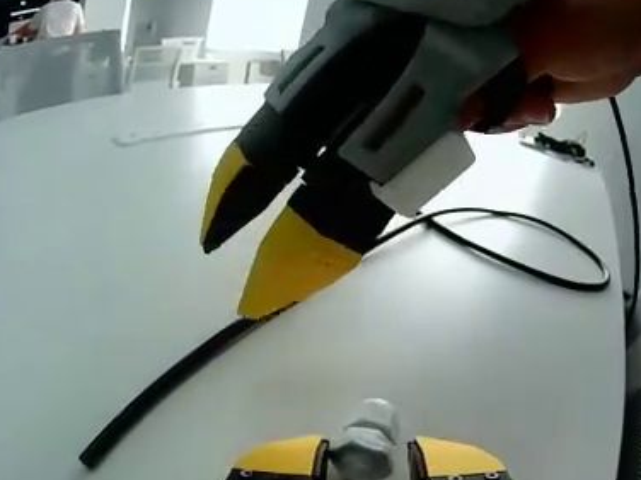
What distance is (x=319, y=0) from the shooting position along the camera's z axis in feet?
10.10

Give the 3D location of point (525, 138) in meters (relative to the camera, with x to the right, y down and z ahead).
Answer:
(0.953, -0.511, 1.478)

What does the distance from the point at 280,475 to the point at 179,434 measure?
0.06 m

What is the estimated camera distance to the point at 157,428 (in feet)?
0.39

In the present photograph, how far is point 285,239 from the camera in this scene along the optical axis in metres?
0.12

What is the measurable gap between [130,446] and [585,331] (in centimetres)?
29.3

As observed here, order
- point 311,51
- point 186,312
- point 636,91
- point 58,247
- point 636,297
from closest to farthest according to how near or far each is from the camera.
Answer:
point 311,51
point 186,312
point 58,247
point 636,297
point 636,91

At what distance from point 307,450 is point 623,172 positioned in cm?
248.2

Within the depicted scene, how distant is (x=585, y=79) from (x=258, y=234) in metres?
0.23

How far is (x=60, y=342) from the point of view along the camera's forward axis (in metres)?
0.14

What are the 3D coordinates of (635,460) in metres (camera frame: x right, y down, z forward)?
(0.177, 0.123, 0.117)

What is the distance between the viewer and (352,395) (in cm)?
14.9

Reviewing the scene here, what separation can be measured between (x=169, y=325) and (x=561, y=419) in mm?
211

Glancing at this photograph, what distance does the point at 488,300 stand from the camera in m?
0.23

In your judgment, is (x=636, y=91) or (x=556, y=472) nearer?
(x=556, y=472)

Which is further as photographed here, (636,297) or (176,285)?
(636,297)

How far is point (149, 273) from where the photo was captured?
206mm

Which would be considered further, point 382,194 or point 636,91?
point 636,91

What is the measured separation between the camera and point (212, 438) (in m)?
0.12

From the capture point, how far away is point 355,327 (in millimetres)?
190

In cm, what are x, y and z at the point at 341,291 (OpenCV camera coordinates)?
(1.3, 3.1, 21.7)

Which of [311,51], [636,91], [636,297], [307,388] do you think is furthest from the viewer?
[636,91]

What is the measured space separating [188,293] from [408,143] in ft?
0.49
